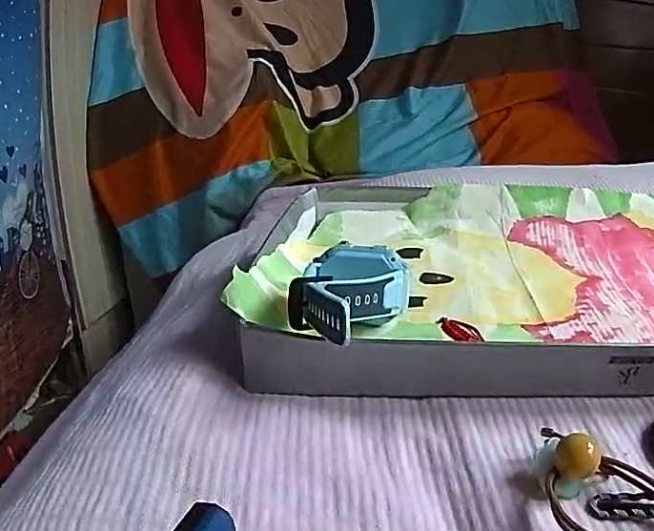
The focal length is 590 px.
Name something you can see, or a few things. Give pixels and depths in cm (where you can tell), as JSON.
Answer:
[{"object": "yellow bead", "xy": [579, 457], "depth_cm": 18.9}, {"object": "shallow grey box", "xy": [555, 366], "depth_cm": 24.2}, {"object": "blue watch", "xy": [355, 296]}]

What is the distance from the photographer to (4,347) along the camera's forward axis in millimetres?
924

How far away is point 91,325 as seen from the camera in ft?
4.539

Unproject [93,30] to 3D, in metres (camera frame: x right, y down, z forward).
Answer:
(-0.602, -0.585, 1.298)

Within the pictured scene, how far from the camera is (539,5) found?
1422mm

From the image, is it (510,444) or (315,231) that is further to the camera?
(315,231)

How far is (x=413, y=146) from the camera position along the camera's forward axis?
1303 millimetres

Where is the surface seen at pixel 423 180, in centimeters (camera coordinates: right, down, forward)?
(9.4, -8.5, 57.6)

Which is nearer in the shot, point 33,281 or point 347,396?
point 347,396

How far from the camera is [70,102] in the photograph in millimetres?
1247

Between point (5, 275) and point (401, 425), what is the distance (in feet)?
3.006

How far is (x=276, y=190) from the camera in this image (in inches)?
50.74

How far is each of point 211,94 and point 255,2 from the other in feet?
0.997

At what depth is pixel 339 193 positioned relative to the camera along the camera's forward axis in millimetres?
479

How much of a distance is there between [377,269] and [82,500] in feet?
0.617

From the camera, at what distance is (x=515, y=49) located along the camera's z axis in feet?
4.635

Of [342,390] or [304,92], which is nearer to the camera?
[342,390]

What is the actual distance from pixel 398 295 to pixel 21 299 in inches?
36.33
